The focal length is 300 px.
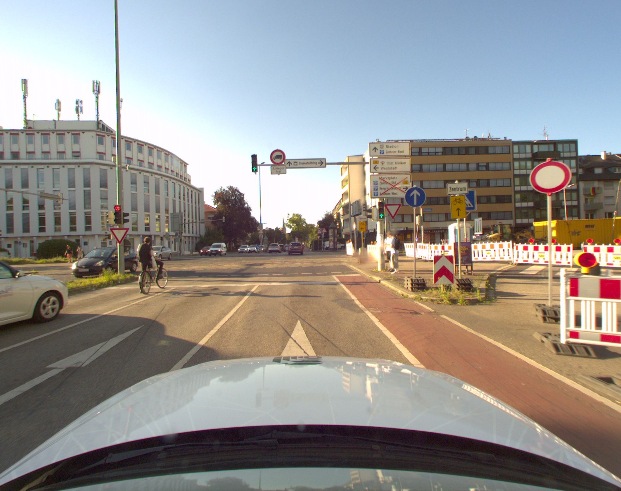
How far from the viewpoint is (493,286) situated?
31.8 ft

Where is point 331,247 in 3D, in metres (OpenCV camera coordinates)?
(3.65, 0.36, 56.50)

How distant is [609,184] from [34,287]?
77.1 metres

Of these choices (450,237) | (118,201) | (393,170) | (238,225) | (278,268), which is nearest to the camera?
(393,170)

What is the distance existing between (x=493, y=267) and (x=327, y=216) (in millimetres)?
62080

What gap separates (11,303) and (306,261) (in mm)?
17445

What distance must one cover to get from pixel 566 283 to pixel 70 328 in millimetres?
8142

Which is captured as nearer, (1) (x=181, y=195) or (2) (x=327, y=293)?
(2) (x=327, y=293)

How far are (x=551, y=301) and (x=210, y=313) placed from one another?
25.8ft

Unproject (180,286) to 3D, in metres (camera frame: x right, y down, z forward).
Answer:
(-4.78, 1.47, 10.74)

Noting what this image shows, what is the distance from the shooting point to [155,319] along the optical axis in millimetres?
6066

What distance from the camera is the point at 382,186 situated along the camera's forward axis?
1434 centimetres

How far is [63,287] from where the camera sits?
20.7ft

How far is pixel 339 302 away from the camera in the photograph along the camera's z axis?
7.50m

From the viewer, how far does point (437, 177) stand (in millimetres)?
52534

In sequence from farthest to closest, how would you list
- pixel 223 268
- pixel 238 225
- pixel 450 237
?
pixel 238 225 → pixel 450 237 → pixel 223 268

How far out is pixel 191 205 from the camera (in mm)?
70652

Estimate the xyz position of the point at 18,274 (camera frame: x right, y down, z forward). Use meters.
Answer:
(-5.56, 0.54, 5.40)

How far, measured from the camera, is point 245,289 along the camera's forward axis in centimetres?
957

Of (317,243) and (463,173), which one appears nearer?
(463,173)

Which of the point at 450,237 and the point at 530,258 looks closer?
the point at 530,258

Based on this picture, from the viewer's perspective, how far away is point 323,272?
571 inches

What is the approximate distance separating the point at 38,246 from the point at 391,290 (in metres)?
56.0
